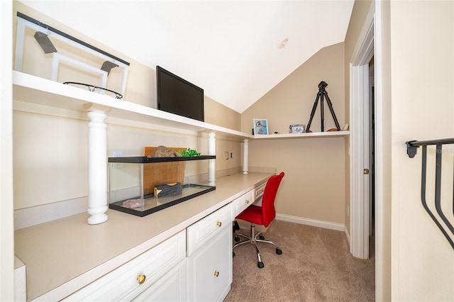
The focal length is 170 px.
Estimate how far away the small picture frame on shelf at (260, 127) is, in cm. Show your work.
Opposite edges: (260, 118), (260, 135)
True size ~ 26.3 cm
Size in the image = 135 - 118 = 17 px
Distance = focal length * true size / size in the image = 170 * 26.3 / 17 = 263.0 cm
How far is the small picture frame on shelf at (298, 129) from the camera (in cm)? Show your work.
Opposite edges: (288, 128), (305, 128)
True size ~ 24.6 cm
Size in the image = 305 - 288 = 17 px
Distance = focal length * true size / size in the image = 170 * 24.6 / 17 = 246.0 cm
